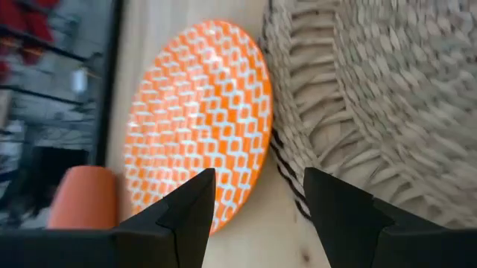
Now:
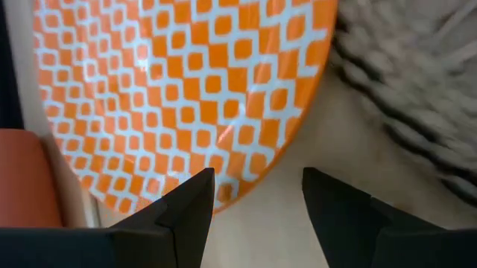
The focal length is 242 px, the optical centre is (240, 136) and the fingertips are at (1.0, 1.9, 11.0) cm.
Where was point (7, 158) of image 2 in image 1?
[91, 185]
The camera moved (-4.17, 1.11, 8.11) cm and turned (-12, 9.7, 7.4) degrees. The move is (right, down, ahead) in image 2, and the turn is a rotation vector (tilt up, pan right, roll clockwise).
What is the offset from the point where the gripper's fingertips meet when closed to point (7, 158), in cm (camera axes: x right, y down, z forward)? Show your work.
Same point in image 1: (91, 185)
Lens distortion: small
Without the rotation = (91, 185) rotated by (12, -9.7, -7.4) degrees = (39, 160)
Parallax in x = 39 - 7 = 32 px
Pixels from centre = 39 - 240 = -201 px
Depth = (focal length × move right - pixels from centre × move ahead) / parallax = (242 × (-4.17) - (-201) × 8.11) / 32 = (-1009.14 - (-1630.11)) / 32 = 620.97 / 32 = 19.4 cm
Right of the camera ≈ -18.9 cm
Down from the camera ≈ 1.8 cm
Offset = (right, down, depth) - fingertips = (-18.9, 1.8, 19.4) - (1.0, 1.9, 11.0) = (-19.9, -0.1, 8.4) cm
Would the fingertips close on that exact spot? no
